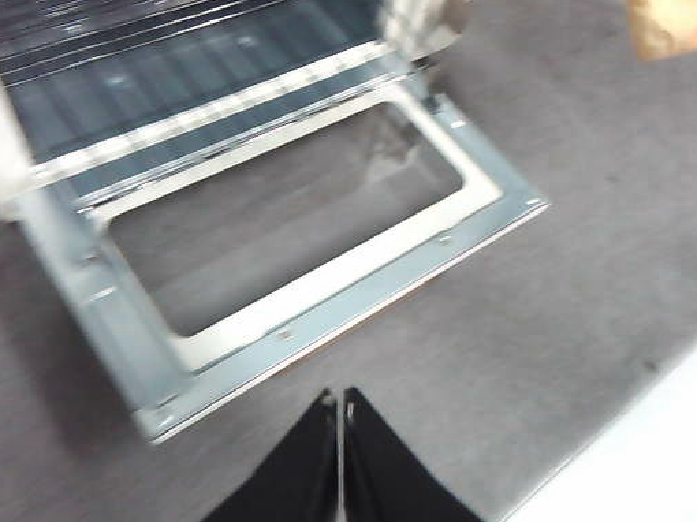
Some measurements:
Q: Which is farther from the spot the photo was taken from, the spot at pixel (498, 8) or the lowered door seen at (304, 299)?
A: the spot at pixel (498, 8)
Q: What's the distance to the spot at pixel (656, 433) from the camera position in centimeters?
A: about 39.9 cm
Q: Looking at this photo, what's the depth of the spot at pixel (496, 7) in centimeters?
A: about 58.9 cm
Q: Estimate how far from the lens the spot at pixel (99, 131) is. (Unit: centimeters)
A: about 36.1 cm
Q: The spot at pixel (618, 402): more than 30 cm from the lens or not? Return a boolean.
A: true
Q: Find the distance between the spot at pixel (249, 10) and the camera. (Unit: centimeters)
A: about 43.6 cm
